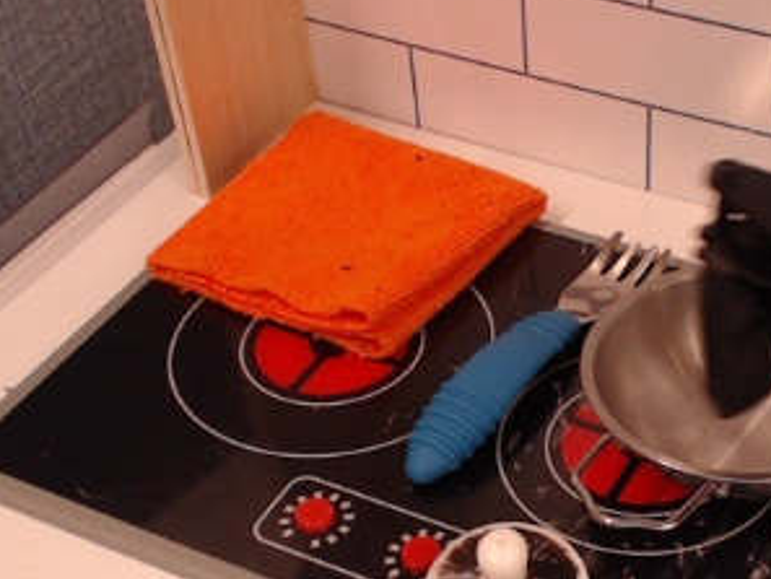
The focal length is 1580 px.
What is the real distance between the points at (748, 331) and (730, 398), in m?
0.023
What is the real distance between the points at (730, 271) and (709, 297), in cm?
1.3
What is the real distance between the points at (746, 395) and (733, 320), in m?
0.035
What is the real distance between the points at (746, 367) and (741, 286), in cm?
3.3
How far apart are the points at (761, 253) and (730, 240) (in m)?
0.009
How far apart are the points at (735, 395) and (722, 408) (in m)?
0.005
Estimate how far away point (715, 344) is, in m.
0.435
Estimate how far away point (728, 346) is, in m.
0.431
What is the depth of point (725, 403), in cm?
44.7
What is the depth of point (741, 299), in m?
0.421
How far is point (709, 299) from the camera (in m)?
0.427
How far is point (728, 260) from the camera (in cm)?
41.7
